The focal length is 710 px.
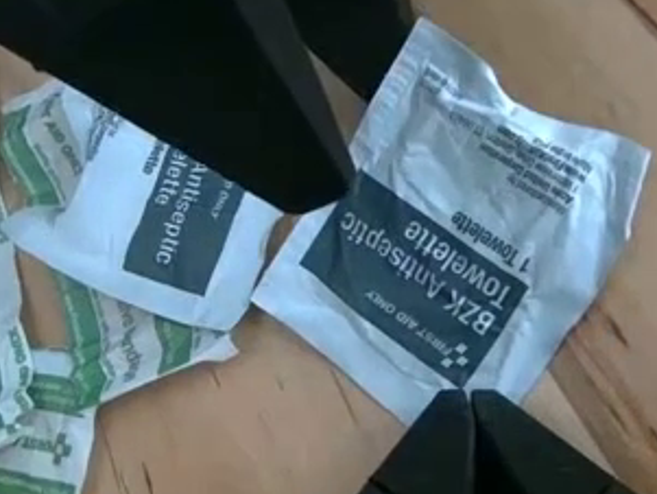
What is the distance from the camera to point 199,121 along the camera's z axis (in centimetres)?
9.1

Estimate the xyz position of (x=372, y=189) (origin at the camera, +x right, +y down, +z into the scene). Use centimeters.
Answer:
(0.8, -1.0, 12.6)

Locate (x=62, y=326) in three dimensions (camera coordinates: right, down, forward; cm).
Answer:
(-5.3, 1.6, 14.9)

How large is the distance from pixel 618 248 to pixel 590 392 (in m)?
0.023

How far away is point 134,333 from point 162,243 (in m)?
0.018

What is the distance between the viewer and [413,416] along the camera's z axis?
11.5 cm

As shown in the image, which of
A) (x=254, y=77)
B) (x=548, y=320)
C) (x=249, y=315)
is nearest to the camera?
(x=254, y=77)

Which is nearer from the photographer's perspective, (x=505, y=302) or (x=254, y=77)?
(x=254, y=77)

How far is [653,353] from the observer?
0.102m

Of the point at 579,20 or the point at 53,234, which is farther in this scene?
the point at 53,234

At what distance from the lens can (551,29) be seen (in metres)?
0.121

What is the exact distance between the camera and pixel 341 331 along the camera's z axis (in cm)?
12.3

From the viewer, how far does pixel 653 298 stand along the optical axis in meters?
0.104

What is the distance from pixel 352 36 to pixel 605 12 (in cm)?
4.3

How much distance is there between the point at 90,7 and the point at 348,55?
0.183 feet

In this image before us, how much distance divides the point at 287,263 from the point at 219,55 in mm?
54

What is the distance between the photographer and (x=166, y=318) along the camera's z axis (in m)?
0.138

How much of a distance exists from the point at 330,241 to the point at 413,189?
18mm

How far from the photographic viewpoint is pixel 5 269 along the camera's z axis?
0.525 ft

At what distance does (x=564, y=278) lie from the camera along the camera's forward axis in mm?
109

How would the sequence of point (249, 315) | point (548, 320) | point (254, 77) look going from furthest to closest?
point (249, 315), point (548, 320), point (254, 77)

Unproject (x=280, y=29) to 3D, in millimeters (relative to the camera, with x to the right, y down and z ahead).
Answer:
(-5, -25, 84)
